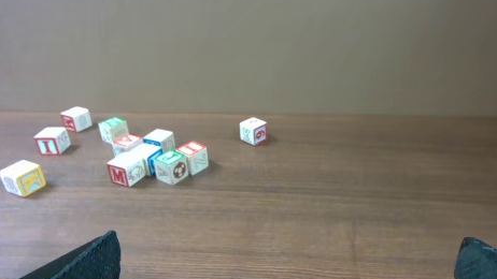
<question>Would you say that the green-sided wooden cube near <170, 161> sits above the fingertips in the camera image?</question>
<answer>yes</answer>
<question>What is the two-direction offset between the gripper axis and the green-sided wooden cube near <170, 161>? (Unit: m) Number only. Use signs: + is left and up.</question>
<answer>(0.147, -0.146)</answer>
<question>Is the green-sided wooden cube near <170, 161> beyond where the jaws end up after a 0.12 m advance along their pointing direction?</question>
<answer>yes</answer>
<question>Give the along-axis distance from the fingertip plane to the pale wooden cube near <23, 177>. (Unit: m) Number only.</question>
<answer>0.271</answer>
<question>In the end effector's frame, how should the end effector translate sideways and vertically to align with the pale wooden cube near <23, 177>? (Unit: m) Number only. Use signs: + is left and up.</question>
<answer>(0.314, -0.153)</answer>
